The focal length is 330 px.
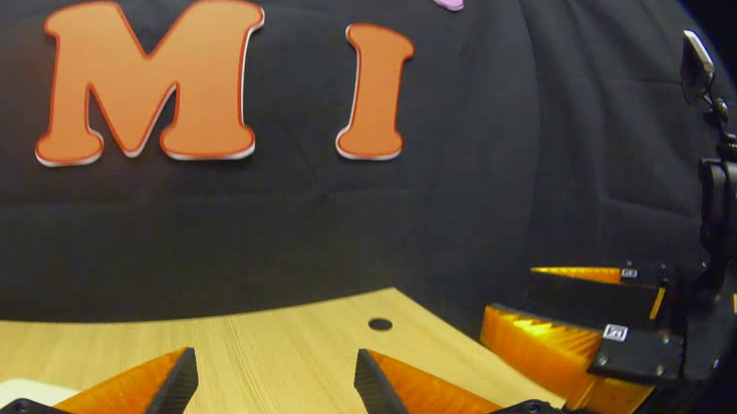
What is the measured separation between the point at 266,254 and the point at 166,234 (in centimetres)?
20.9

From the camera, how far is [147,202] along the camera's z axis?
1.526ft

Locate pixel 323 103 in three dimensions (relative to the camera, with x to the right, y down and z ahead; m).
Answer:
(-0.074, -0.219, 0.567)

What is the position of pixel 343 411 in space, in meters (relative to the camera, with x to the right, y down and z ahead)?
(-0.013, 0.365, 0.415)

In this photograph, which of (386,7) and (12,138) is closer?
(12,138)

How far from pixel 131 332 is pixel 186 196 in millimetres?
381

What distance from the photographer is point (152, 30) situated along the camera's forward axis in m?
0.369

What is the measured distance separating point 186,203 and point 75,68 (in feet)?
1.163

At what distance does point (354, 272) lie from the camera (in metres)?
0.732

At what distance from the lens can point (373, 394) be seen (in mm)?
127

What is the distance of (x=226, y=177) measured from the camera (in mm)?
533

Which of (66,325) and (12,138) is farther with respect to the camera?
(66,325)

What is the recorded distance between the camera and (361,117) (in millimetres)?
608

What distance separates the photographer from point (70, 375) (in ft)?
1.071

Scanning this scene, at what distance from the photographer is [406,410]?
0.098 m

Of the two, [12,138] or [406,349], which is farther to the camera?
[406,349]

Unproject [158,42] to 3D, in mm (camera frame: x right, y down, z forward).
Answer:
(-324, -326, 385)

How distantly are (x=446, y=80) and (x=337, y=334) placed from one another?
26.41 inches

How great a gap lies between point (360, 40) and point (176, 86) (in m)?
0.360

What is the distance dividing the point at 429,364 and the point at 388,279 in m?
0.257

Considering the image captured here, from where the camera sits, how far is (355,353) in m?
0.573
